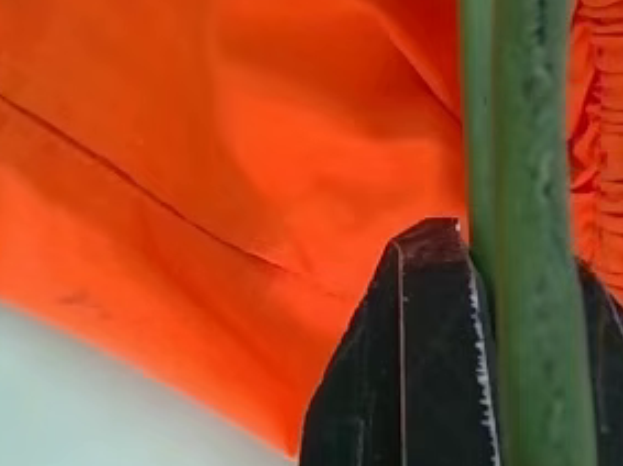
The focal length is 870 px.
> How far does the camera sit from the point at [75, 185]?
6.4 in
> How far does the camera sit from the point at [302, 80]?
6.2 in
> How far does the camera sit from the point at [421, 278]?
2.9 in
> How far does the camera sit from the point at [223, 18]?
6.2 in
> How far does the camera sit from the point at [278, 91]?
6.2 in
